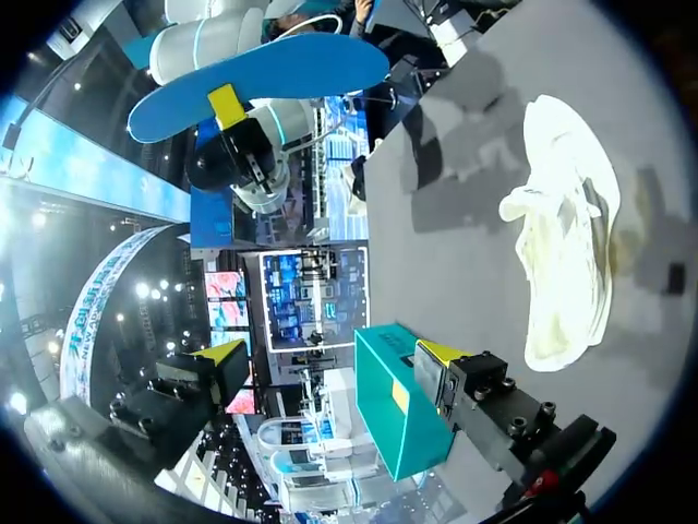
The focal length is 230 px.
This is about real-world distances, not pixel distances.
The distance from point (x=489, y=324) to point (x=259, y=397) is 6.99 m.
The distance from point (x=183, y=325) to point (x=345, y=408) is 4.80 m.
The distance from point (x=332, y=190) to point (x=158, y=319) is 5.04 m.
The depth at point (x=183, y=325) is 5.03 m.
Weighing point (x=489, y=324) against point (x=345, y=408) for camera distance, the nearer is point (x=489, y=324).
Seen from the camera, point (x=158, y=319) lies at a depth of 4.08 m.
